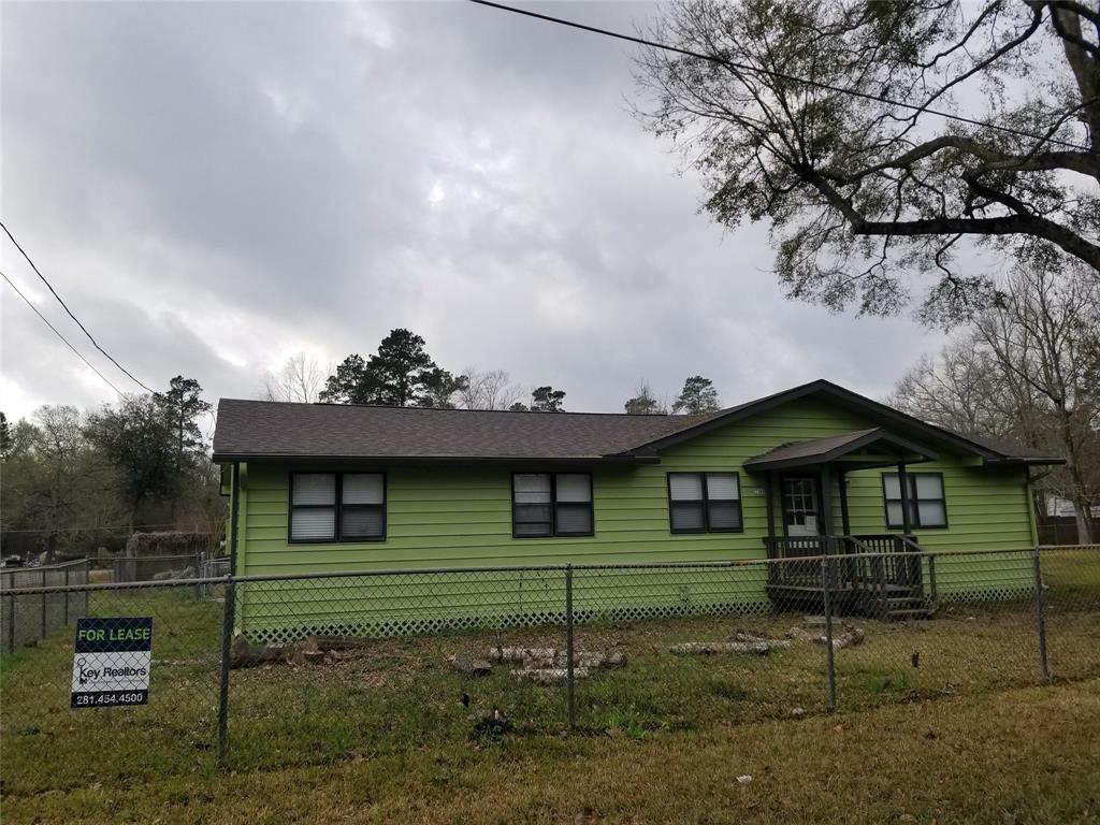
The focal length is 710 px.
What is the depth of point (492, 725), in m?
5.297
